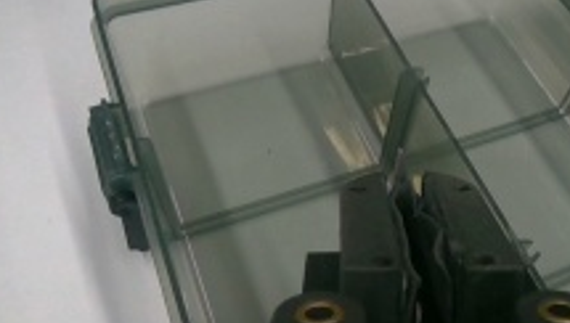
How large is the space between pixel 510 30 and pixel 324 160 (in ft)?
0.275

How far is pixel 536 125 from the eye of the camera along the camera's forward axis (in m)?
0.174

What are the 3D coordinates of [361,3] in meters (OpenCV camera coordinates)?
(0.020, -0.041, 0.150)

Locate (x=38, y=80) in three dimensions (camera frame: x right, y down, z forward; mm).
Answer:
(-74, -24, 185)

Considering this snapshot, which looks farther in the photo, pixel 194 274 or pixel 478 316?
pixel 194 274

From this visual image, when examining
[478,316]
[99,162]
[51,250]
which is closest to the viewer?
[478,316]

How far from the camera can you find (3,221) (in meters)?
0.159

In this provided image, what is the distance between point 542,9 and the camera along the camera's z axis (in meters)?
0.176

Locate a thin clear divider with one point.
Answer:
(404, 117)

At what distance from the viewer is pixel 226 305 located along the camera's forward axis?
14.6cm

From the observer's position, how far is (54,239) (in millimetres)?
156

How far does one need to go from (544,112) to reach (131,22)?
0.125 metres

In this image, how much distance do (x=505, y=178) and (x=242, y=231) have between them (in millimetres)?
78

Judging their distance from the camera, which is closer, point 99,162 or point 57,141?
point 99,162

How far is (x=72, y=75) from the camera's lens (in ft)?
0.611

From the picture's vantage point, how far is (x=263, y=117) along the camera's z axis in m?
0.177

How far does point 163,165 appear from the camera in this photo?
168 millimetres

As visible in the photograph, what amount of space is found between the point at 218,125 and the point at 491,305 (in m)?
0.119
